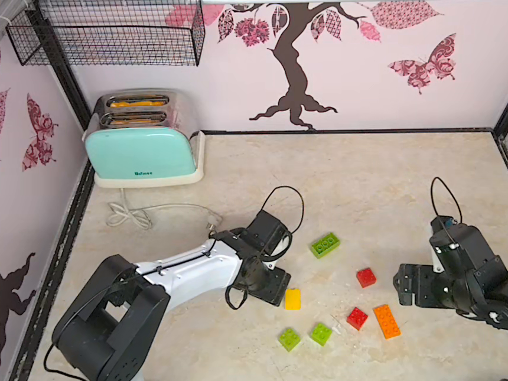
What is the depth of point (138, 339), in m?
0.470
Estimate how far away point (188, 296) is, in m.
0.570
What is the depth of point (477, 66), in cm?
112.3
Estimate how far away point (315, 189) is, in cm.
111.3
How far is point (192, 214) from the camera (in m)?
1.049
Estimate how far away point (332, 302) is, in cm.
91.8
